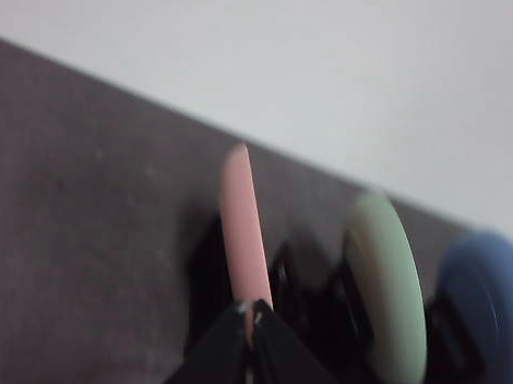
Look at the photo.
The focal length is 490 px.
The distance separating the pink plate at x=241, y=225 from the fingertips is 9.3 inches.
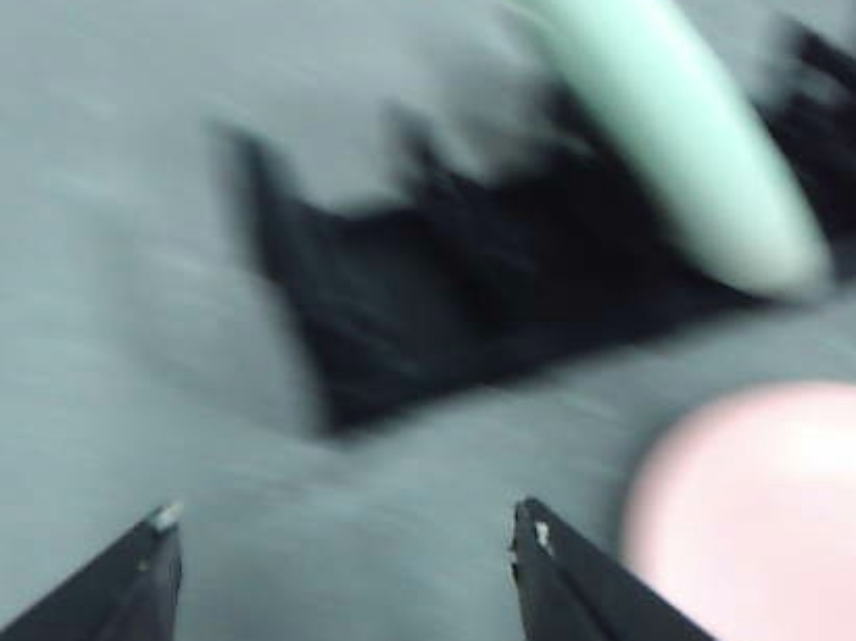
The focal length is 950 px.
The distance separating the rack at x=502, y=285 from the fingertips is 11.4 inches.
